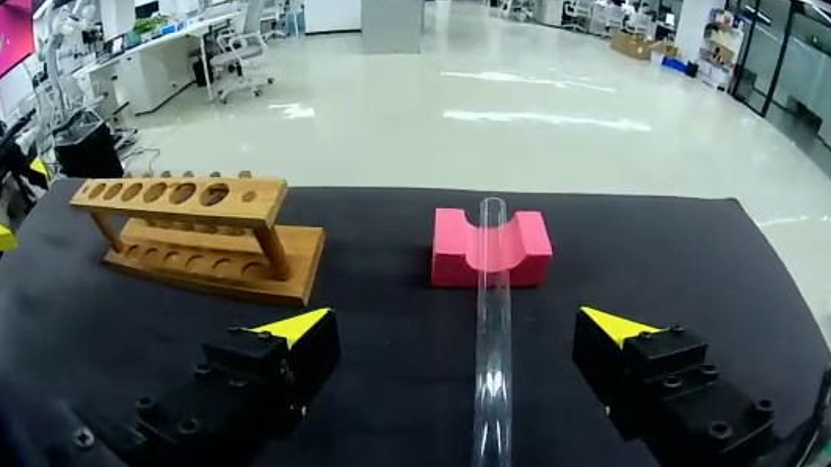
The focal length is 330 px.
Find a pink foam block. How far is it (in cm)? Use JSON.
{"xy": [526, 254], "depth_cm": 21.4}
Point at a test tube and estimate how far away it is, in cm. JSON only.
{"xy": [491, 411], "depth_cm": 15.1}
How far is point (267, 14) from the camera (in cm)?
361.8
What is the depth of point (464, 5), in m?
5.293
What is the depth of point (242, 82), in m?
2.426
